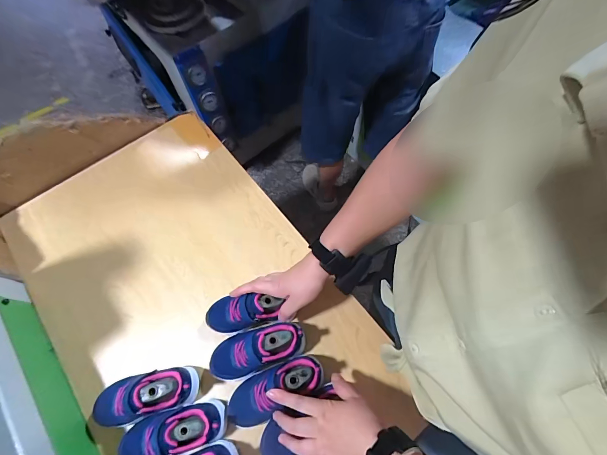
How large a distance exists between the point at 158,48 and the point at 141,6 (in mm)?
113

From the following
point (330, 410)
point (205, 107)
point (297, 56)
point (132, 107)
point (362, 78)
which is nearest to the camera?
point (330, 410)

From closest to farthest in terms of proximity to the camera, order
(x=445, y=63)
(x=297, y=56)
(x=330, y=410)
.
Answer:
1. (x=330, y=410)
2. (x=445, y=63)
3. (x=297, y=56)

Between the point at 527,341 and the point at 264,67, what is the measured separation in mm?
1309

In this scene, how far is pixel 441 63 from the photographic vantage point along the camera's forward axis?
2.859ft

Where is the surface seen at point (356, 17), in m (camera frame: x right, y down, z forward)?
(0.108, -0.426, 0.650)

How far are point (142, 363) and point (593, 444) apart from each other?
1.958 ft

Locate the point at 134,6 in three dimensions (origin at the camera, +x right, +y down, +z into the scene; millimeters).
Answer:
(-493, -645, 933)

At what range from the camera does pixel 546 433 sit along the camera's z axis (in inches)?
7.50

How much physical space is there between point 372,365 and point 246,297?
23.9 centimetres

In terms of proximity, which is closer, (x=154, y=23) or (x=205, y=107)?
(x=154, y=23)

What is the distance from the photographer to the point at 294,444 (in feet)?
1.394

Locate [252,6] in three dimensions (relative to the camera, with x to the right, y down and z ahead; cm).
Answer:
(-15.9, -69.5, 100.4)

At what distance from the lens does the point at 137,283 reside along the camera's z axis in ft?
1.968

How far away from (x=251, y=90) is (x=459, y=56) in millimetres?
789

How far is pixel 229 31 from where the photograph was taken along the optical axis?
3.295ft

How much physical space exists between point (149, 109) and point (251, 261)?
5.353 feet

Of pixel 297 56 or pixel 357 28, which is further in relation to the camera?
pixel 297 56

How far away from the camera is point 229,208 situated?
0.688 m

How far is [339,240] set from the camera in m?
0.464

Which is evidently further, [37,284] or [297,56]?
[297,56]

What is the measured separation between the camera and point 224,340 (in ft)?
1.789

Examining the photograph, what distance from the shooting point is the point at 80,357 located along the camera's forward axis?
1.834 feet
